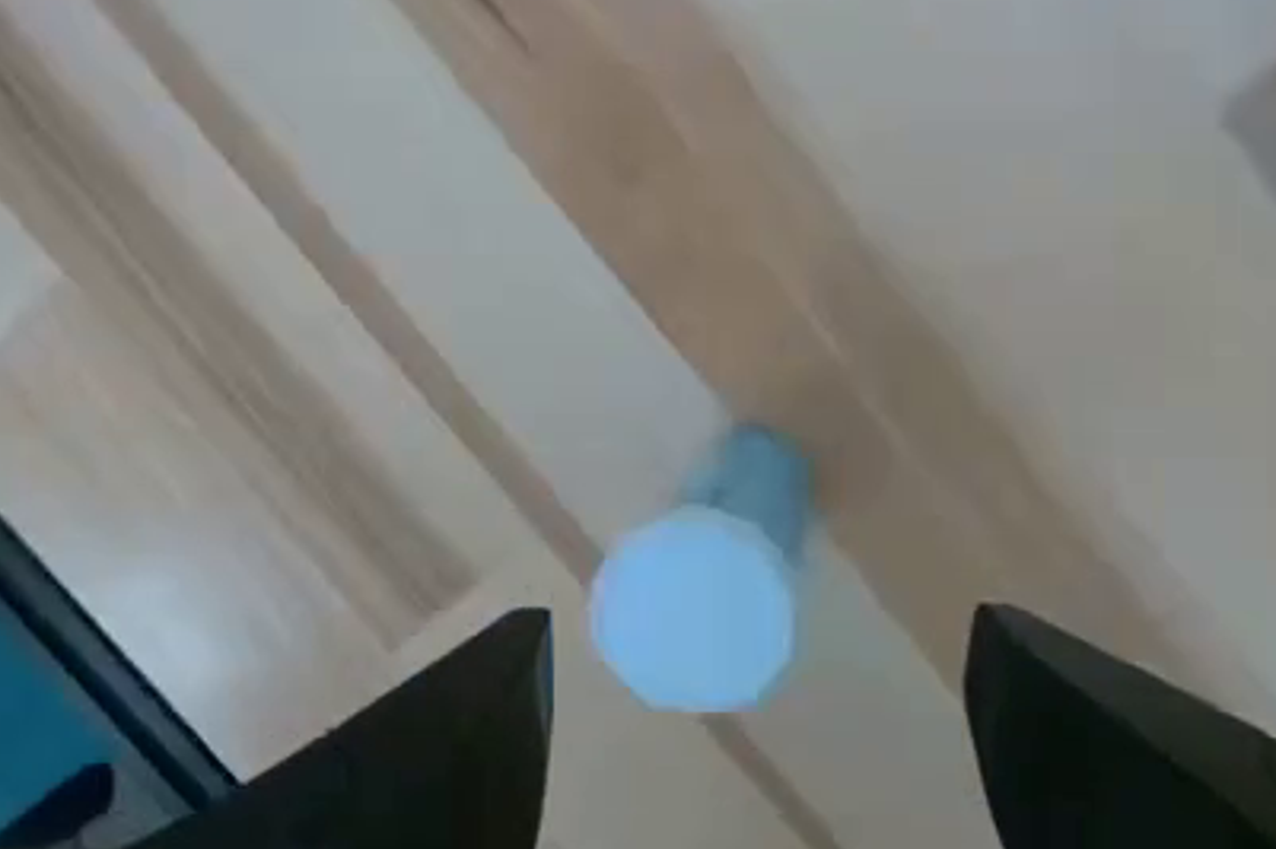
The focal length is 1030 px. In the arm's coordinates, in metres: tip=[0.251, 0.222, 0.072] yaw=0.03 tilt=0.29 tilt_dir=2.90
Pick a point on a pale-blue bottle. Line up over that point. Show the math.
Pale-blue bottle: pixel (695, 602)
Going straight down, the gripper lands at: (798, 574)
Error right in the image: about -0.013 m
Error up in the image: about -0.005 m
Image right, in the arm's axes = (cos(yaw), sin(yaw)) = (cos(0.03), sin(0.03)) = (1.000, 0.030)
Image up, in the arm's axes = (-sin(yaw), cos(yaw)) = (-0.030, 1.000)
Move = error right * image right + error up * image up = -0.013 * (1.000, 0.030) + (-0.005) * (-0.030, 1.000) = (-0.013, -0.005) m
New position = tip + move = (0.251, 0.222) + (-0.013, -0.005) = (0.238, 0.217) m
Distance to move = sqrt((-0.013)^2 + (-0.005)^2) = 0.014 m
Lined up before moving (within 0.02 m)? 0.014 < 0.02, so yes
